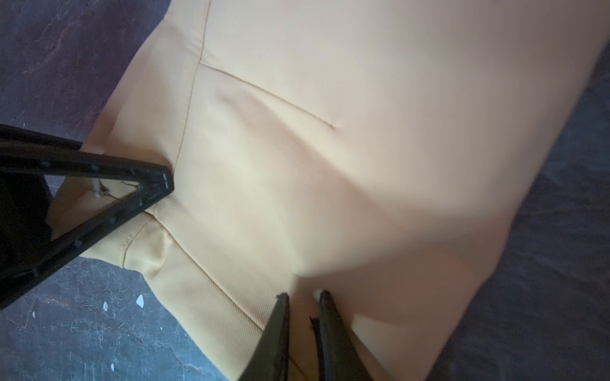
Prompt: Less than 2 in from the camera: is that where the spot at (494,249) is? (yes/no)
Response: No

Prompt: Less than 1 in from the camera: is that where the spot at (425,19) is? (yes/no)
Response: No

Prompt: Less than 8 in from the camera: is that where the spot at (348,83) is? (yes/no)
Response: Yes

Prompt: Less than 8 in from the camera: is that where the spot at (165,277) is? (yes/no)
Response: Yes

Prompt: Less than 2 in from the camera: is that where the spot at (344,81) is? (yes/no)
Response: No

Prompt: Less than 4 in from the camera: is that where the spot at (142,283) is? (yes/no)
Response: No

